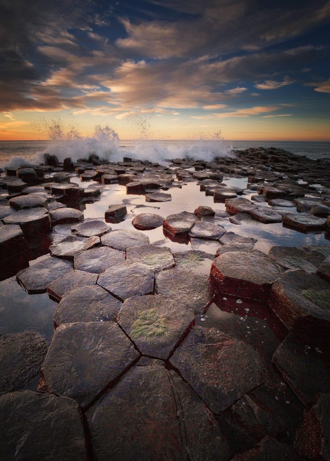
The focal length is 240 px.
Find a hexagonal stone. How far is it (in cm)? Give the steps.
Location: (86, 359)
Opposite edges: (39, 388), (126, 336)
Apparent span = sqrt((126 - 39)^2 + (388 - 336)^2) = 101 px
True span: about 42.7 cm
Distance = focal length * true span / apparent span = 240 * 42.7 / 101 = 101.5 cm
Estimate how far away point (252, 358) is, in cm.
108.9
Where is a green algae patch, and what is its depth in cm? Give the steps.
Location: (149, 325)
Opposite edges: (130, 328), (168, 321)
Apparent span = sqrt((168 - 130)^2 + (328 - 321)^2) = 39 px
True span: about 18.4 cm
Distance = focal length * true span / apparent span = 240 * 18.4 / 39 = 113.2 cm
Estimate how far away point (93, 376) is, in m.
0.956
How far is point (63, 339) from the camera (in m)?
1.081
